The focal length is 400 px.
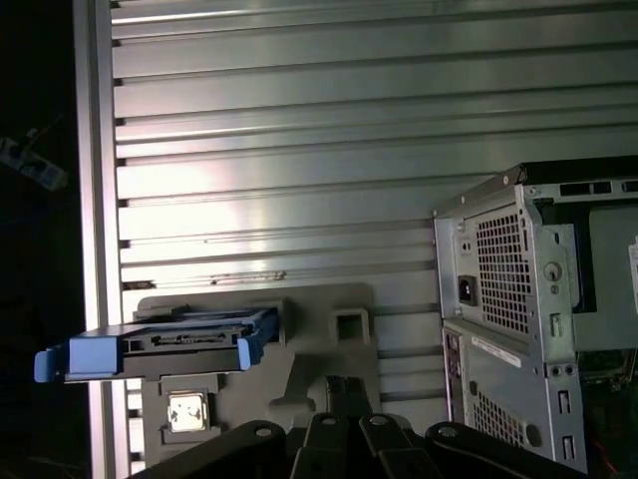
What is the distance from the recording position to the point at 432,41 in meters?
0.382

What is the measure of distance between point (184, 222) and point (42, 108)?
3.931 ft

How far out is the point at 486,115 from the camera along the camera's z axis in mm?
379

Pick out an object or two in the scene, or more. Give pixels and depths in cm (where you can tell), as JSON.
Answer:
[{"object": "grey holder", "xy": [299, 369]}, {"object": "blue rail", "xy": [95, 351], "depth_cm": 21.1}, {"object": "disk", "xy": [169, 344], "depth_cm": 21.5}]

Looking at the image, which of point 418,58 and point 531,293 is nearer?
point 531,293

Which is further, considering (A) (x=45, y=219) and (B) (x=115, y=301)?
(A) (x=45, y=219)

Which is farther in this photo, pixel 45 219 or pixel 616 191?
pixel 45 219

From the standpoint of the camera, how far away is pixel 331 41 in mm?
383

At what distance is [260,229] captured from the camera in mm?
375

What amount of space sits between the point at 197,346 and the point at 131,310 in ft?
0.628

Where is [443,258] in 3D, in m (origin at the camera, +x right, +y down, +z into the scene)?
(0.113, 0.013, 0.359)

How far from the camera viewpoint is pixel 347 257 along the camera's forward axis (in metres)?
0.373

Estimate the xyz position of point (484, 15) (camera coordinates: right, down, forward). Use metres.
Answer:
(0.163, -0.225, 0.383)

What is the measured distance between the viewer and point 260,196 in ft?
1.236

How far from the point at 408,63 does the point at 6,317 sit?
4.518ft

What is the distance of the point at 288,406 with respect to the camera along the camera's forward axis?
223 millimetres

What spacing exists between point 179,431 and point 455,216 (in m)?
0.307

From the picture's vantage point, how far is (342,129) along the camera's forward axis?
379 mm
